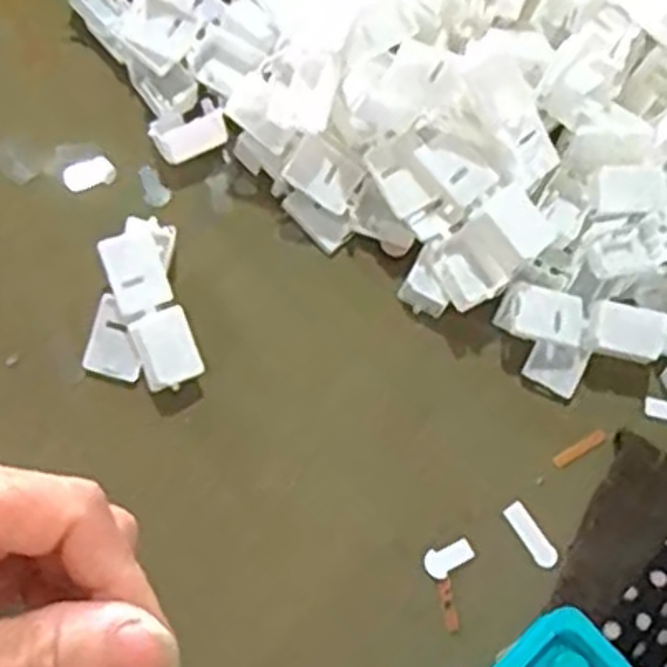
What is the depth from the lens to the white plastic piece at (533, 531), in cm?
32.6
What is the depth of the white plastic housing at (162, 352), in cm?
32.7
